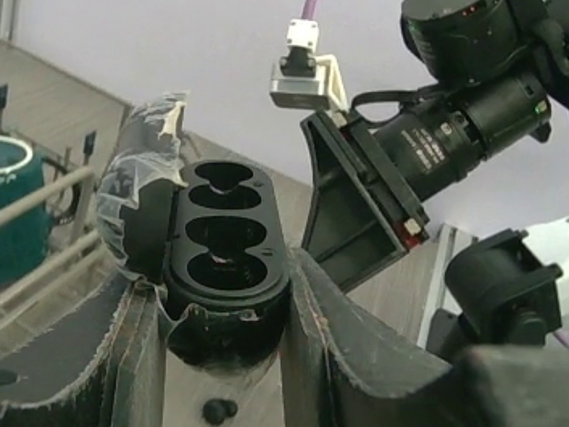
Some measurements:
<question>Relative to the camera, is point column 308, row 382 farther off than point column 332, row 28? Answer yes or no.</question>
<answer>No</answer>
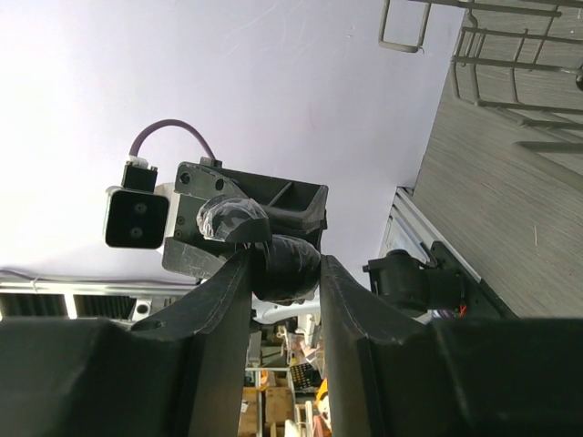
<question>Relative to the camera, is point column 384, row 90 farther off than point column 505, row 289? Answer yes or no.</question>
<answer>Yes</answer>
